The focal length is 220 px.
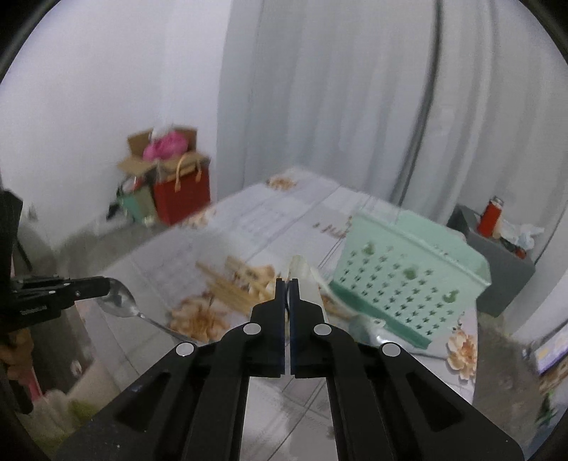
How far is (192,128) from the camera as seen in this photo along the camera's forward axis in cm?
112.6

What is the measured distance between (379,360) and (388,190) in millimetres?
1130

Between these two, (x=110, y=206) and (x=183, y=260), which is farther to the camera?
(x=110, y=206)

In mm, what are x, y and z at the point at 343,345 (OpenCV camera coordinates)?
(18, 39, 67)

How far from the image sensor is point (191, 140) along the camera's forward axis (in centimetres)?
115.3

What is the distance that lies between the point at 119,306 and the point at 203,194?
120.0 cm

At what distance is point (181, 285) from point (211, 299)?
0.180ft

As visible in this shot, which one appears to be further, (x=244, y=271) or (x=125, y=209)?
(x=125, y=209)

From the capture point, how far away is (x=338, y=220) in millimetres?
489

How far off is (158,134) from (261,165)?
0.718 metres

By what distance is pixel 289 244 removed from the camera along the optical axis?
1.313ft

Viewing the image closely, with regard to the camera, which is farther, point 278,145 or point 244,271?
point 278,145

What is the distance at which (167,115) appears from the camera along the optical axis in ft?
3.802

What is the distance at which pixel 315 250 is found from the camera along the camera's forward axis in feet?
1.297

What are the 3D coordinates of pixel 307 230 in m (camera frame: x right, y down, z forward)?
(0.035, -0.007, 0.442)

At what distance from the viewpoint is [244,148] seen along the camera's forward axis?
132.6 cm

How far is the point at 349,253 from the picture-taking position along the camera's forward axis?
263 mm

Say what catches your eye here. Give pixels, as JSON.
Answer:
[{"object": "red bottle", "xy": [492, 216]}, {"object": "grey box", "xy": [497, 262]}]
